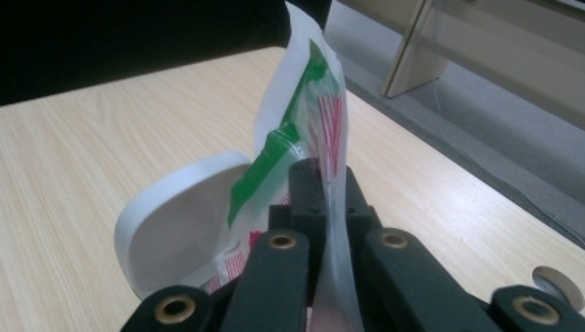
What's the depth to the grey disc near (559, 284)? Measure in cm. 35.7 cm
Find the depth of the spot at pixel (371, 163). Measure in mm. 442 mm
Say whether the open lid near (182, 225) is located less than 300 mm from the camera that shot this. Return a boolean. True
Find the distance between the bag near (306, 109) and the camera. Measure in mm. 113 mm
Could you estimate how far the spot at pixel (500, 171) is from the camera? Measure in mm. 1653 mm
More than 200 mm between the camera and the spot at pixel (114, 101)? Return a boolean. True
